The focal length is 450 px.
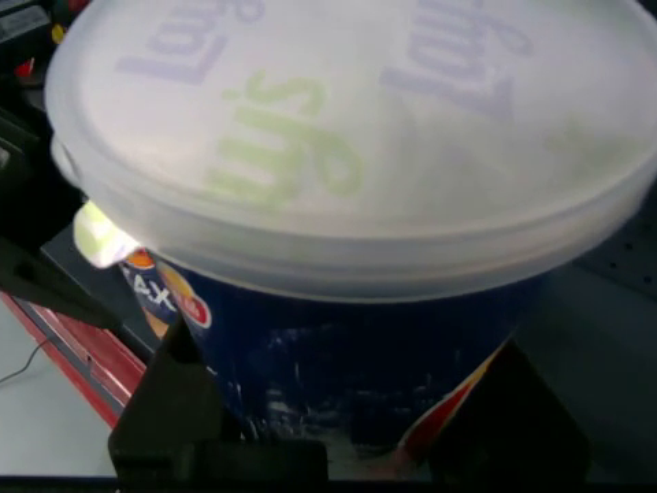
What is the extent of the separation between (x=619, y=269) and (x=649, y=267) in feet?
0.065

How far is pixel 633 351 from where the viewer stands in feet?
1.144

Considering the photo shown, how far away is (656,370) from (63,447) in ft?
4.379

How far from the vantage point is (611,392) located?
32.9 cm

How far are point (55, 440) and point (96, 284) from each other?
108.3 centimetres

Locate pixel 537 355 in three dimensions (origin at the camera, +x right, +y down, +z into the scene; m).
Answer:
(0.153, 0.080, 0.345)

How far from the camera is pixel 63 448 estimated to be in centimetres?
115.6

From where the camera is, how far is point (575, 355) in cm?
34.6

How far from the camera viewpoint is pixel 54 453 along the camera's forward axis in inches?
45.17

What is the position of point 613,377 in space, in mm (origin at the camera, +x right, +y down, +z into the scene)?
(201, 93, 336)

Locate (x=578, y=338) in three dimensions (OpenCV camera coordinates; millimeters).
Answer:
(187, 69, 354)

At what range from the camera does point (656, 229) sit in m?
0.341

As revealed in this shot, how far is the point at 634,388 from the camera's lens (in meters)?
0.332

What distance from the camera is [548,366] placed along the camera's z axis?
0.340m

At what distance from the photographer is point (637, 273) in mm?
369
